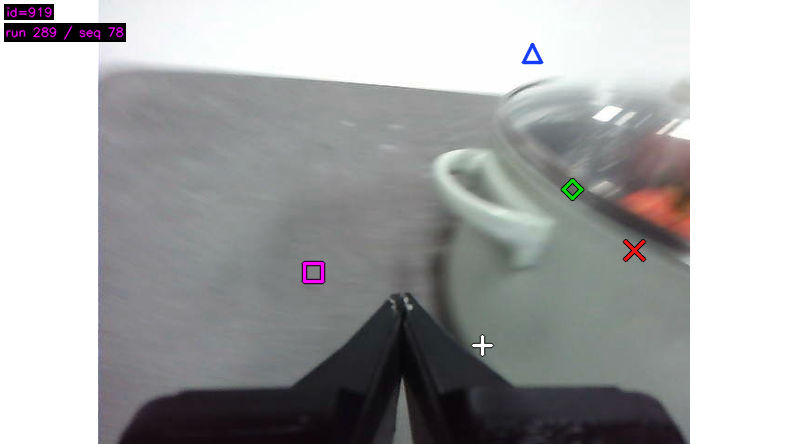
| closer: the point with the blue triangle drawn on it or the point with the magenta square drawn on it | point with the magenta square drawn on it |
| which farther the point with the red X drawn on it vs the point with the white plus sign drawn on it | point with the white plus sign drawn on it |
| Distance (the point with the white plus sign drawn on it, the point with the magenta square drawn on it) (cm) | 13.4 |
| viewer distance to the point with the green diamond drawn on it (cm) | 17.6 |
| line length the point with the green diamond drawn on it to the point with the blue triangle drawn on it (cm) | 63.9 |
